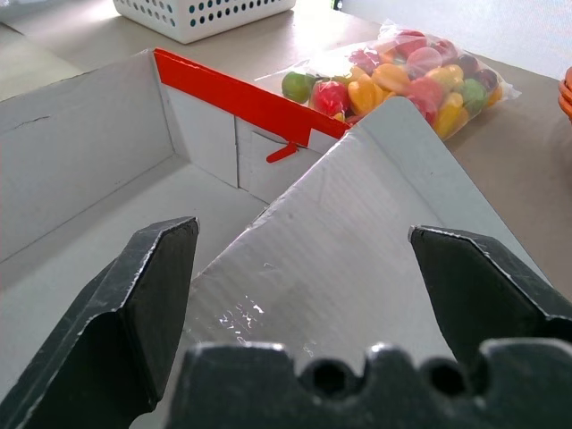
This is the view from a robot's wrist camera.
From where the picture was taken, pixel column 264, row 15 is about 0.527 m away.
Looking at pixel column 239, row 103 and pixel column 551, row 176, the camera sits closer to pixel column 239, row 103.
Pixel column 362, row 238 is at a depth of 0.131 m.
The estimated depth of pixel column 146, row 230 from the camera is 0.077 m.
Ranking pixel column 458, row 213 and pixel column 58, row 273 by depth, the farther comes out as pixel column 58, row 273.
Pixel column 551, row 176 lies at a distance from pixel column 264, row 15 of about 0.436 m.
Pixel column 362, row 238 and pixel column 146, row 230 are 0.081 m apart.
